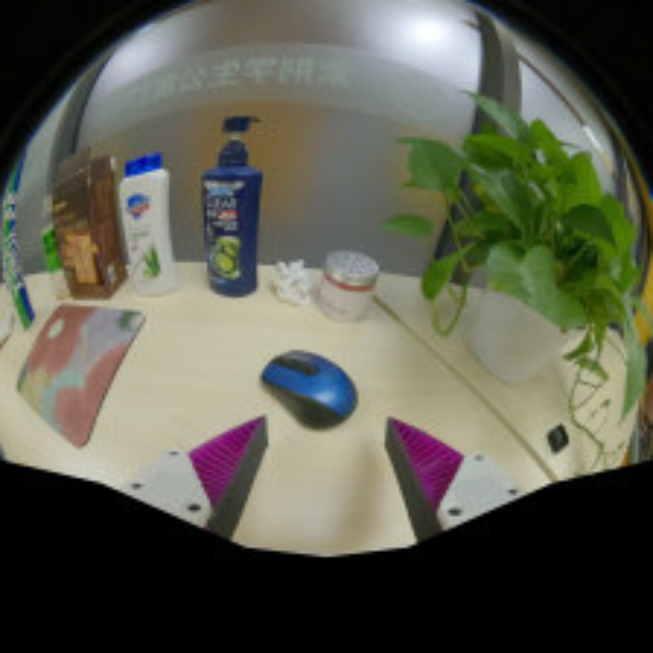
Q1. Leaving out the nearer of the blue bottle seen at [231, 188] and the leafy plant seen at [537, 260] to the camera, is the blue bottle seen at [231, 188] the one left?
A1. yes

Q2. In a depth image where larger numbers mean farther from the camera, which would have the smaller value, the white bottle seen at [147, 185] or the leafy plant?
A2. the leafy plant

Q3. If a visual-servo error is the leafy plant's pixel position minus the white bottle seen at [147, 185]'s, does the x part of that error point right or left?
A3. right

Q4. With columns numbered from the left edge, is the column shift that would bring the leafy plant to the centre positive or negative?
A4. negative

